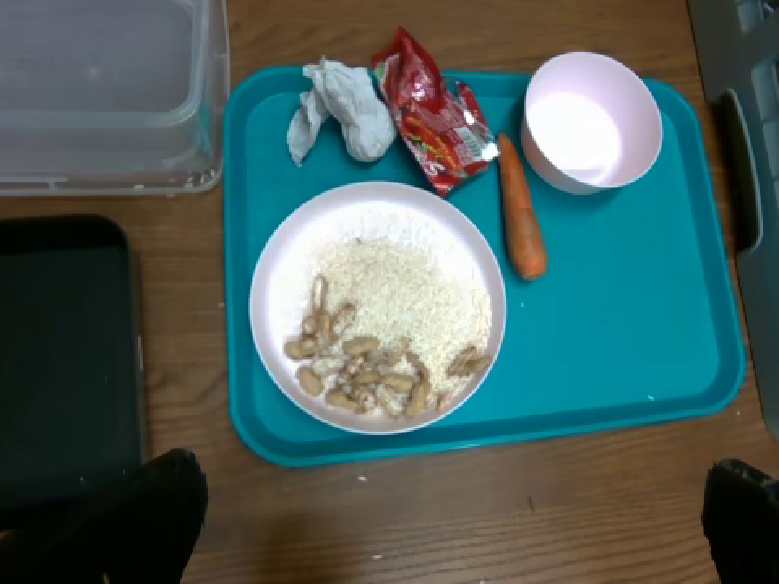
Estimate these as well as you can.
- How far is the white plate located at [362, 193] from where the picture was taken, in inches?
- The camera is 15.7 in from the white plate located at [362, 193].
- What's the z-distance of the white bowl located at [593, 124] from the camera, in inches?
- Somewhere near 18.3 in.
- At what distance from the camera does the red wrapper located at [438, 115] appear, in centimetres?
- Estimated at 43.0 cm.
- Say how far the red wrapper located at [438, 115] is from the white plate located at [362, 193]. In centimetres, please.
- Straight line: 9.5 cm.
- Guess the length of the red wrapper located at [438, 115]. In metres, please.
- My estimate is 0.119 m.
